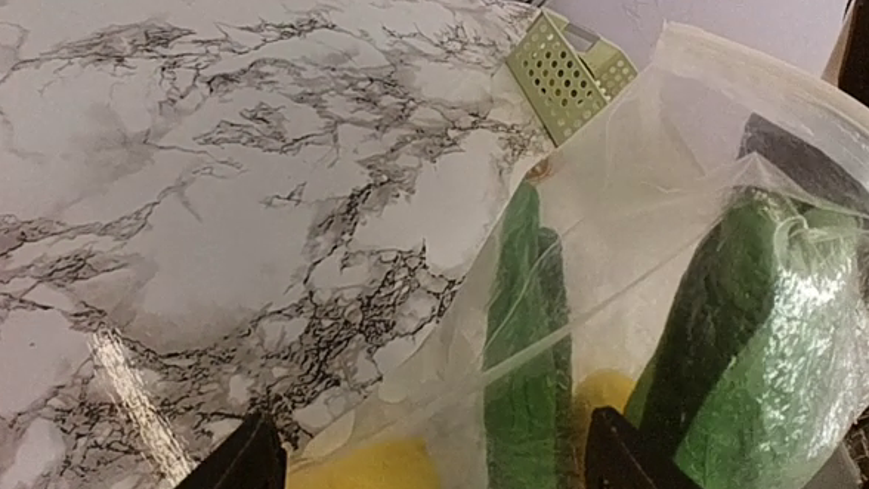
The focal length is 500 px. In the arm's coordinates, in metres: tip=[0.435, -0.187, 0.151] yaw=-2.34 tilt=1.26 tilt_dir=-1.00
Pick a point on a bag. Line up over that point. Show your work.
Bag: at (766, 330)
Going straight down, the gripper lands at: (244, 487)
Gap right in the picture ≈ 0.050 m
Gap up in the picture ≈ 0.011 m
Picture right, in the arm's axes = (cos(yaw), sin(yaw)) = (cos(-2.34), sin(-2.34)) = (-0.696, -0.718)
Picture up, in the arm's axes = (-sin(yaw), cos(yaw)) = (0.718, -0.696)
Move = gap right · picture right + gap up · picture up = 0.050 · (-0.696, -0.718) + 0.011 · (0.718, -0.696) = (-0.027, -0.044) m
Target = tip + move = (0.435, -0.187) + (-0.027, -0.044) = (0.408, -0.231) m
Distance to move = √((-0.027)² + (-0.044)²) = 0.052 m
Lined up to begin with (within 0.02 m)? 0.052 ≥ 0.02, so no
